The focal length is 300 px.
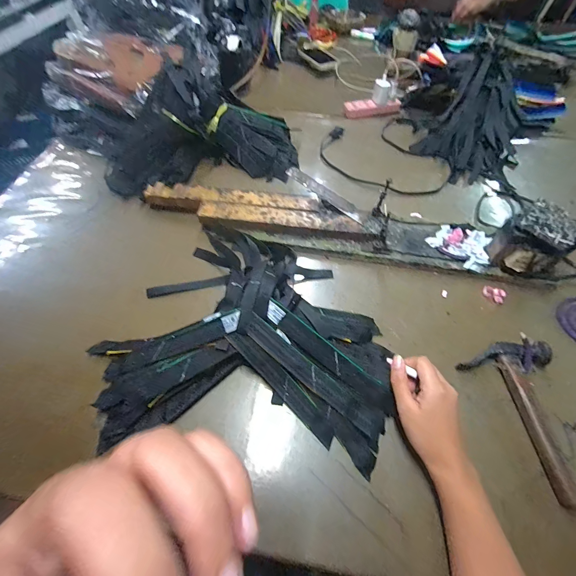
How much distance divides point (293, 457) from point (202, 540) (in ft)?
1.057

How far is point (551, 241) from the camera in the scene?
40.8 centimetres

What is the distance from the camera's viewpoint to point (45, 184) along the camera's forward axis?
641 millimetres

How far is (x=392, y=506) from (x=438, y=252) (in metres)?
0.375

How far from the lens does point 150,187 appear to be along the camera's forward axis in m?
0.559

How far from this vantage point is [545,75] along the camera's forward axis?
0.859 metres

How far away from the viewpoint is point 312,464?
0.358 metres

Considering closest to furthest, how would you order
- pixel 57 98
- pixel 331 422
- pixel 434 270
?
pixel 331 422 → pixel 434 270 → pixel 57 98

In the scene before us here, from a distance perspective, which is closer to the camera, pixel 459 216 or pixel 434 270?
pixel 434 270

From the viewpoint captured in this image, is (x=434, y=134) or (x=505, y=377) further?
(x=434, y=134)

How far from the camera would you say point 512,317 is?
1.507ft

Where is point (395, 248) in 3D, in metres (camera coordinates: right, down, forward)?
(0.186, -0.068, 0.512)

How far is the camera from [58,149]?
0.663 meters

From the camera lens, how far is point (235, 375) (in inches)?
16.20

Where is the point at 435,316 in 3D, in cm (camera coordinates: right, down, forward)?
(22.8, 4.4, 45.9)

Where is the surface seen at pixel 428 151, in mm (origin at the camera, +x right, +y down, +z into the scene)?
(318, -308, 668)

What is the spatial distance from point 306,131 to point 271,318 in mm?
522

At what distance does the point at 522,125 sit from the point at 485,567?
872mm

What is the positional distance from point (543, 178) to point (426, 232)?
1.205 ft

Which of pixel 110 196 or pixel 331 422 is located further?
pixel 110 196

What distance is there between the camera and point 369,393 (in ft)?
1.233

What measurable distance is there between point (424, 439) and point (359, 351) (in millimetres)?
128

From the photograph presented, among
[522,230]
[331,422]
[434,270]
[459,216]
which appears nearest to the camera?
[331,422]
